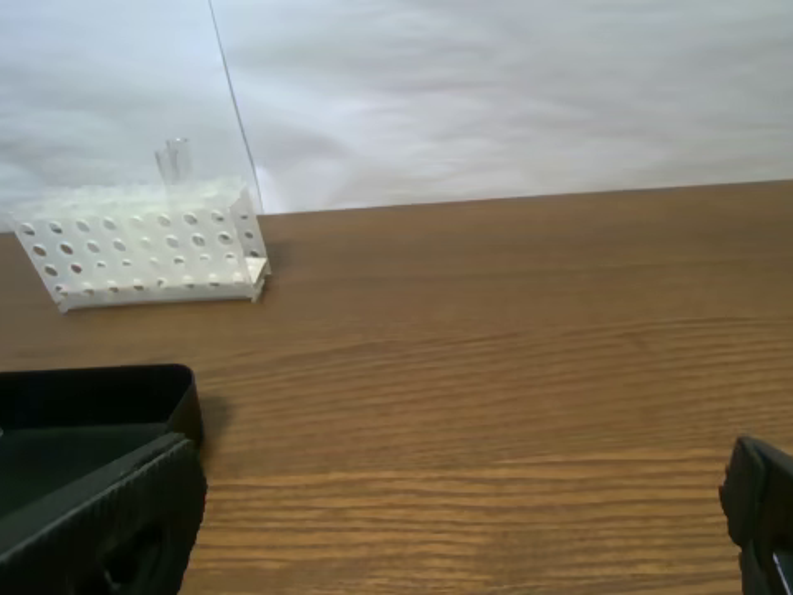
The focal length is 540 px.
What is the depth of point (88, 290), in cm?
46.5
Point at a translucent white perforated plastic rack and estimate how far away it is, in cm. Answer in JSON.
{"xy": [128, 245], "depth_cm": 44.4}
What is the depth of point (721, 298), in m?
0.443
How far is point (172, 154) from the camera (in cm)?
42.7
